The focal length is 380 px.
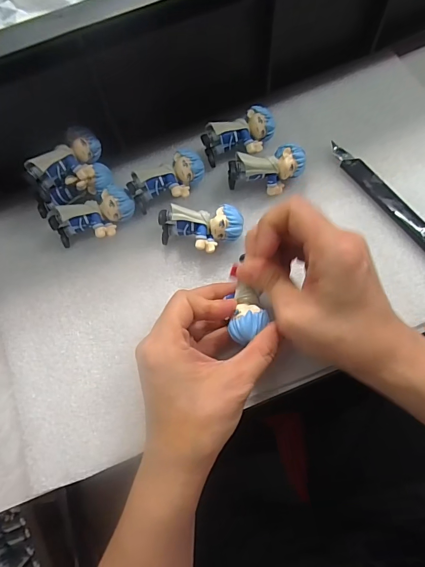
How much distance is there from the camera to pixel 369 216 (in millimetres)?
303

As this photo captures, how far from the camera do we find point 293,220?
0.21 metres

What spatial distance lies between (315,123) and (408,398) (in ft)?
0.79

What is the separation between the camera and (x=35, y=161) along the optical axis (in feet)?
0.89

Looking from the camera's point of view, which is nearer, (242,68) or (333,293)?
(333,293)

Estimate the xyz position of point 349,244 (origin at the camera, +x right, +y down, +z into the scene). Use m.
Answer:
(0.073, -0.021, 0.202)

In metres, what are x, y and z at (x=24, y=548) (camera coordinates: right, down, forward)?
(-0.367, 0.517, 0.740)

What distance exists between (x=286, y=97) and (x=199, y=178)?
117 millimetres

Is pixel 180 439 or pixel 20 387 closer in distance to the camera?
pixel 180 439

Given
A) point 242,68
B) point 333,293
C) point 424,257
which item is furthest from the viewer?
point 242,68

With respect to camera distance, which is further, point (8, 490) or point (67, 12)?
point (8, 490)

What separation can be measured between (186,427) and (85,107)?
0.23 m

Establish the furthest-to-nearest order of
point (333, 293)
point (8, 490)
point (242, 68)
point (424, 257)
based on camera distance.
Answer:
point (242, 68) → point (424, 257) → point (8, 490) → point (333, 293)

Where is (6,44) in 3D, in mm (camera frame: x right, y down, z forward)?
(-115, -134, 212)

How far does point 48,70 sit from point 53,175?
0.07 metres

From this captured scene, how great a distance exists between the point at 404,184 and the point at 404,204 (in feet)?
0.07

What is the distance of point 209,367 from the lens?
0.731 feet

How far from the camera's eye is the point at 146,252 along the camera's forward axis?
0.989 feet

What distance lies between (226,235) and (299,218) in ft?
0.28

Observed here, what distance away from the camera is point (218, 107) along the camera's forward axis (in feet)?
1.10

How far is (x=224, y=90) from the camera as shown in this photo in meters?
0.33

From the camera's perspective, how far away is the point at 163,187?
0.30 meters

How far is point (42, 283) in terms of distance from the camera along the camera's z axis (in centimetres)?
29.4
